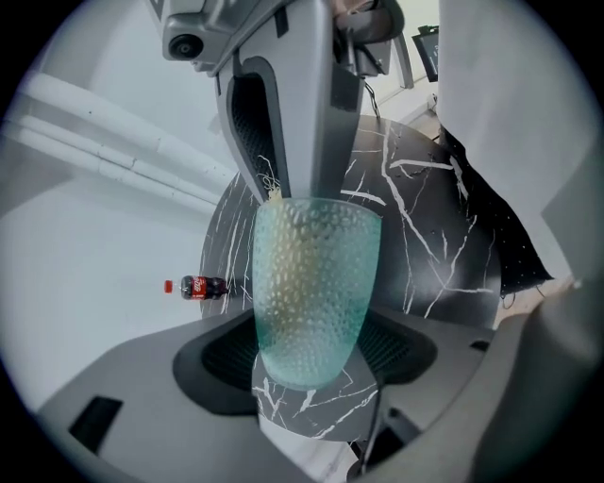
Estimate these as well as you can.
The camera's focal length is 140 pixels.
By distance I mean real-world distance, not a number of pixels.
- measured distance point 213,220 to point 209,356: 59.6 centimeters
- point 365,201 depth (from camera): 21.1 centimeters
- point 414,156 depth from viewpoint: 17.6 centimeters
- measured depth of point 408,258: 16.3 centimeters
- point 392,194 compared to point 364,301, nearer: point 364,301
